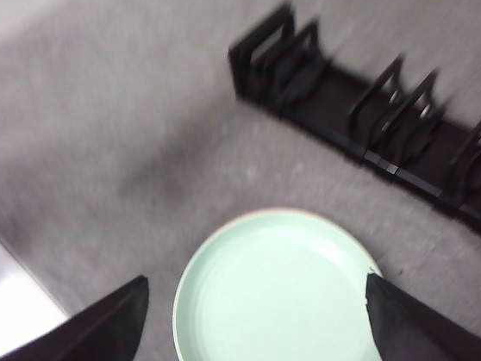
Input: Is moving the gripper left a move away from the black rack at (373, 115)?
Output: yep
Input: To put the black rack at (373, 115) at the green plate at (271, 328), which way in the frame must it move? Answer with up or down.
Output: down
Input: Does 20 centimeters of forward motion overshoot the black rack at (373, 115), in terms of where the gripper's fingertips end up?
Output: nope
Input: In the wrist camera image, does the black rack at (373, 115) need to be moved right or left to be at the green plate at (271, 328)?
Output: left
